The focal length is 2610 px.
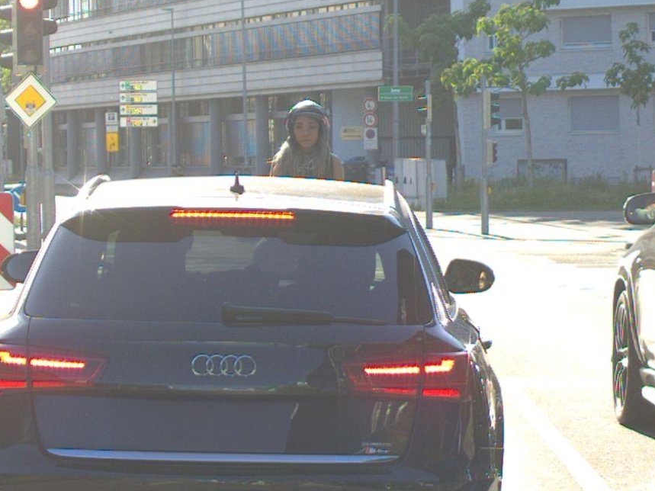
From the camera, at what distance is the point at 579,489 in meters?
11.9

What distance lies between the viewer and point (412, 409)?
26.7ft

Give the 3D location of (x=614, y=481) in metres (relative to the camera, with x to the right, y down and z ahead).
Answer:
(1.34, 1.10, 12.25)

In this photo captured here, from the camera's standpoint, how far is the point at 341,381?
817cm

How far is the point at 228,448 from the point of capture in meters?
8.07

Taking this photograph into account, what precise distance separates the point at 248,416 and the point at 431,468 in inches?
23.1

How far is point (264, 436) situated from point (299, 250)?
2.13 feet

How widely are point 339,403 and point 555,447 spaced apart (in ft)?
18.6

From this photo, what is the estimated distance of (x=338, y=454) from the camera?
8.07 metres

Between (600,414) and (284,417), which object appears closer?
(284,417)

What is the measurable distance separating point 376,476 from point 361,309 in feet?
1.78

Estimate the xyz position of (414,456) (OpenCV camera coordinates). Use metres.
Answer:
(0.27, 0.65, 8.16)

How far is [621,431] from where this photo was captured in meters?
14.4

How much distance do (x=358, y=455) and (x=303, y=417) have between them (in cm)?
22

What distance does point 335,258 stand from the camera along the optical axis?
8.43m

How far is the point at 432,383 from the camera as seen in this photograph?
8159 millimetres

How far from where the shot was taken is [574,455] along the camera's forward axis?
13.2 m

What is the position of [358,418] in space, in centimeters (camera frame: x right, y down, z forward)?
(9, 53, 803)

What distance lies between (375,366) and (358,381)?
0.07m

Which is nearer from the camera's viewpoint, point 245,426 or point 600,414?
point 245,426
